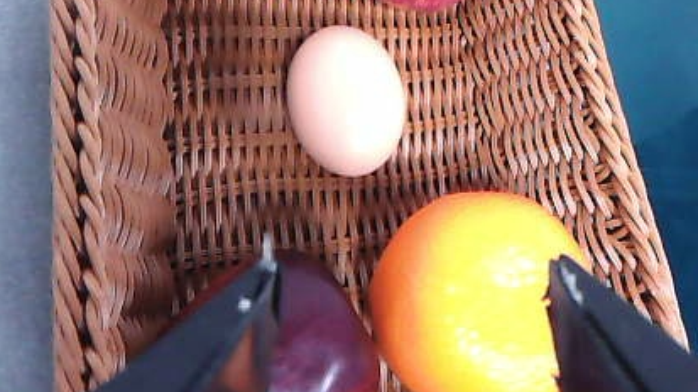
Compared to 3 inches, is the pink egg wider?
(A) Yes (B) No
B
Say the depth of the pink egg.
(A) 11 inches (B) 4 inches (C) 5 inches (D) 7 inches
A
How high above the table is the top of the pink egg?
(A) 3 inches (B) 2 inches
B
